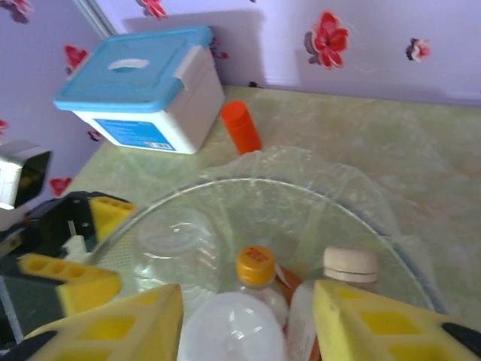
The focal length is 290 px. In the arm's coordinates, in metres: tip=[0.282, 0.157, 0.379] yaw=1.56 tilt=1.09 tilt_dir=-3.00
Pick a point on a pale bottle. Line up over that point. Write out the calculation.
Pale bottle: at (234, 327)
Where the gripper would land: below the image
Error right in the image ≈ -0.026 m
Error up in the image ≈ 0.003 m
Image right, in the arm's axes = (cos(yaw), sin(yaw)) = (cos(1.56), sin(1.56)) = (0.011, 1.000)
Image up, in the arm's axes = (-sin(yaw), cos(yaw)) = (-1.000, 0.011)
Move = error right × image right + error up × image up = -0.026 × (0.011, 1.000) + 0.003 × (-1.000, 0.011) = (-0.003, -0.026) m
Goal = tip + move = (0.282, 0.157) + (-0.003, -0.026) = (0.279, 0.131) m
Distance to move = √((-0.003)² + (-0.026)²) = 0.026 m
Lined up already (within 0.02 m)? 0.026 ≥ 0.02, so no
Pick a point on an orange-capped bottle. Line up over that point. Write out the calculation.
Orange-capped bottle: at (255, 265)
Where the gripper would land: below the image
Error right in the image ≈ -0.030 m
Error up in the image ≈ 0.056 m
Image right, in the arm's axes = (cos(yaw), sin(yaw)) = (cos(1.56), sin(1.56)) = (0.011, 1.000)
Image up, in the arm's axes = (-sin(yaw), cos(yaw)) = (-1.000, 0.011)
Move = error right × image right + error up × image up = -0.030 × (0.011, 1.000) + 0.056 × (-1.000, 0.011) = (-0.056, -0.029) m
Goal = tip + move = (0.282, 0.157) + (-0.056, -0.029) = (0.226, 0.128) m
Distance to move = √((-0.056)² + (-0.029)²) = 0.063 m
Lined up already (within 0.02 m)? 0.063 ≥ 0.02, so no
